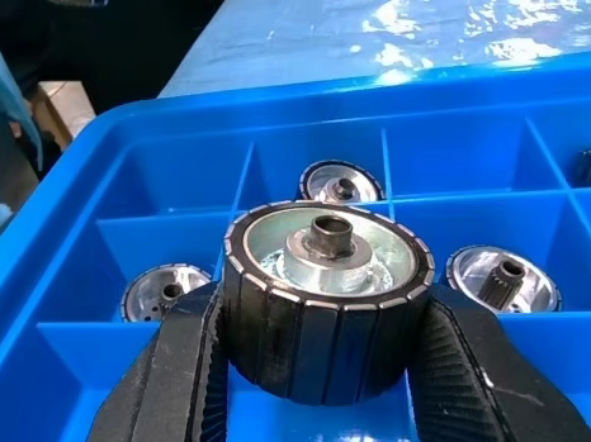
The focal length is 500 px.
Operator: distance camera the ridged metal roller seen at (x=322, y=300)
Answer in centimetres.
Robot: The camera is 7.5 centimetres from the ridged metal roller seen at (x=322, y=300).
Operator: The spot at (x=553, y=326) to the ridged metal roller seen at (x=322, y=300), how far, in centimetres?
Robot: About 7.9 centimetres, straight-line.
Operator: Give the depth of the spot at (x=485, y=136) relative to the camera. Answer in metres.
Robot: Approximately 0.193 metres.
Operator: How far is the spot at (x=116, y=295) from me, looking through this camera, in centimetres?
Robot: I'd say 17.8 centimetres.
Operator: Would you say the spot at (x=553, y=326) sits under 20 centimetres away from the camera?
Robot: Yep
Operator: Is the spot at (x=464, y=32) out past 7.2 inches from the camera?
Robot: Yep
